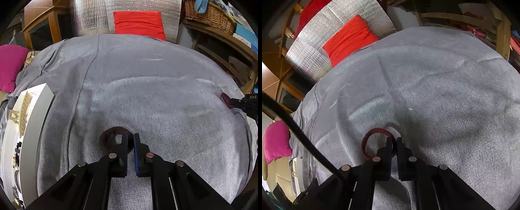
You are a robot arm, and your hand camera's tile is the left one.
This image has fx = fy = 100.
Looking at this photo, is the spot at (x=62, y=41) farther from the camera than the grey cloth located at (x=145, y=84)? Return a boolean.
True

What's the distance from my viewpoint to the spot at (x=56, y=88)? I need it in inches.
8.1

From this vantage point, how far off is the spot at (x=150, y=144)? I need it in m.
0.130

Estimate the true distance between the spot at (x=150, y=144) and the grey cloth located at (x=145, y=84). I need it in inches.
5.2

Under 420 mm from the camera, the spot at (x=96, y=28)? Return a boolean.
False

